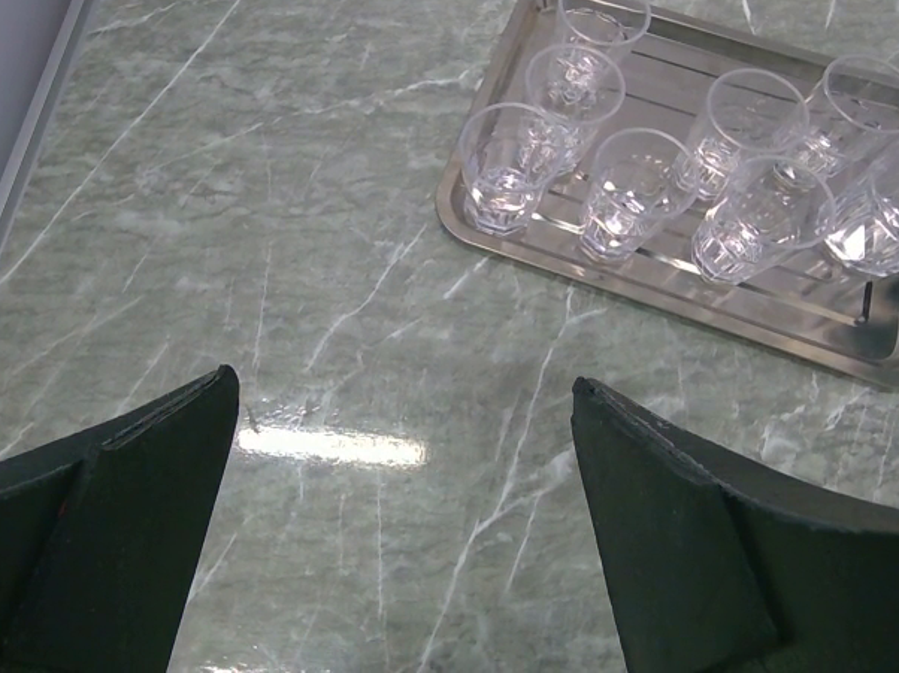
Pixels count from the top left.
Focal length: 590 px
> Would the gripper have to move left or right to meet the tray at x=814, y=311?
right
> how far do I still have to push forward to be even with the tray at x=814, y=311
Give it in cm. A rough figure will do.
approx. 18 cm
